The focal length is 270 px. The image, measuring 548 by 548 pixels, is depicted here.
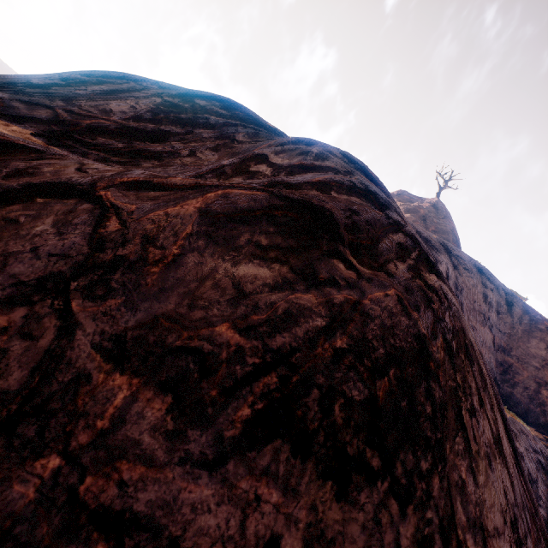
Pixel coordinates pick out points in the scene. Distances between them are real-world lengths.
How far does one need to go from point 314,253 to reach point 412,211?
83.4 ft

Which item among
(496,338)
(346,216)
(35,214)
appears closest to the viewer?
(35,214)

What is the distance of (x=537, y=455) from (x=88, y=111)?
46.0 ft

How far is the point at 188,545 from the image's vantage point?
522 millimetres

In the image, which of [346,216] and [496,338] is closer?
[346,216]

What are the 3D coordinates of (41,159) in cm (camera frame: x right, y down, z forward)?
(-94, -46, 111)

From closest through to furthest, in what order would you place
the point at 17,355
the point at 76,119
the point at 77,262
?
the point at 17,355 < the point at 77,262 < the point at 76,119

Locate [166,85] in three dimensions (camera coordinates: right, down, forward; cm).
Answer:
(-208, -365, 530)

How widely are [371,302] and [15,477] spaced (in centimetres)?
101

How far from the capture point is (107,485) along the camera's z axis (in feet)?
1.78

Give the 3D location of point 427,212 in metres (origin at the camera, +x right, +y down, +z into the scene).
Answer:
(12.75, -5.08, 22.73)

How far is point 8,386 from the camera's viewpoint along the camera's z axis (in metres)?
0.61

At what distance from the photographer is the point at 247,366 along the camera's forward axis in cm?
73

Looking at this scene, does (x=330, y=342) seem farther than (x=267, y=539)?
Yes

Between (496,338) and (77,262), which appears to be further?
(496,338)

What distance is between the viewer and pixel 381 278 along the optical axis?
1.10m

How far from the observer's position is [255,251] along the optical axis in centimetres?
98

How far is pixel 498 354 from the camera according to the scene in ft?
45.2

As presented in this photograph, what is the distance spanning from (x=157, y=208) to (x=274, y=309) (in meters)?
0.59

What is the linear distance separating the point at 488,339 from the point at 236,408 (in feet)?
54.0

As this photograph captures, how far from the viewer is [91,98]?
142 inches

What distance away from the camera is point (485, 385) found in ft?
4.14

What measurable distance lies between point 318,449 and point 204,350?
0.38m
